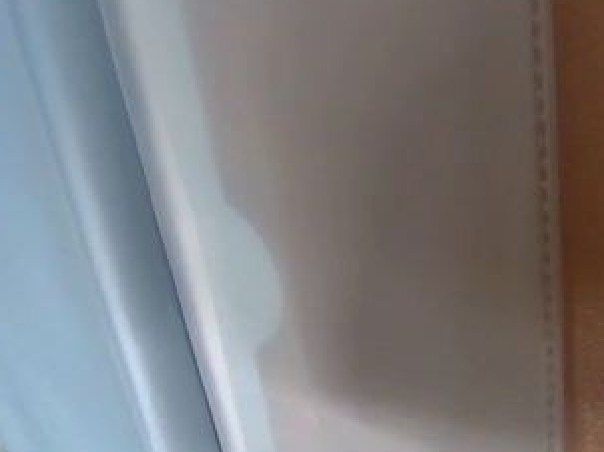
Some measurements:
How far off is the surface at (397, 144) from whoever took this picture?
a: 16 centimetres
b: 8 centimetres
b
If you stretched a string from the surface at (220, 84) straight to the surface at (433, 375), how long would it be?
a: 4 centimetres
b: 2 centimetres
a
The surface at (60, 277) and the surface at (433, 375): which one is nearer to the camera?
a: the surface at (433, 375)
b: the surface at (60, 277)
a
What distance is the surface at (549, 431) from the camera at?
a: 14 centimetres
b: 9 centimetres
b
